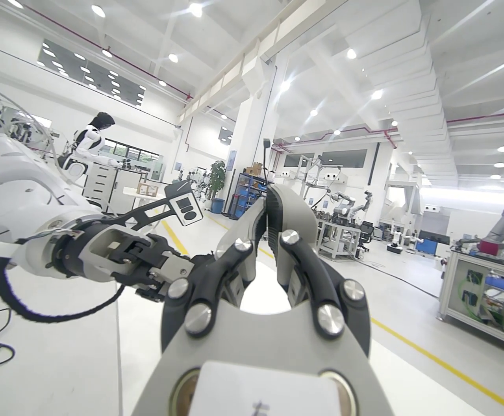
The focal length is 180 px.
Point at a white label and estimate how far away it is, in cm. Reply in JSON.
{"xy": [226, 389], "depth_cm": 4.3}
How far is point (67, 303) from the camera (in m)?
0.391
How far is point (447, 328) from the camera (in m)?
2.103
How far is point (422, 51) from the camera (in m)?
3.243
